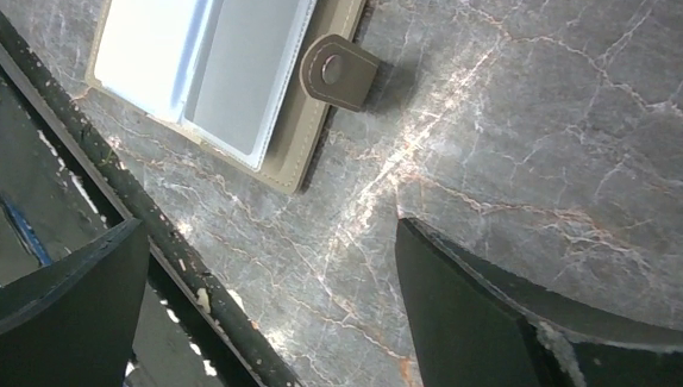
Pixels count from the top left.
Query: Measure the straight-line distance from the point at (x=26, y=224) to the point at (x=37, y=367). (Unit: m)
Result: 0.292 m
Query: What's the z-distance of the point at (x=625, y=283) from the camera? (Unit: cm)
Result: 16.3 cm
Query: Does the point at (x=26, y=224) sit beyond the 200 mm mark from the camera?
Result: Yes
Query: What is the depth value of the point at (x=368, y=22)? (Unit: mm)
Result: 197 mm
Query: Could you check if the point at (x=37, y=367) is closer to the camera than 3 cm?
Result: No
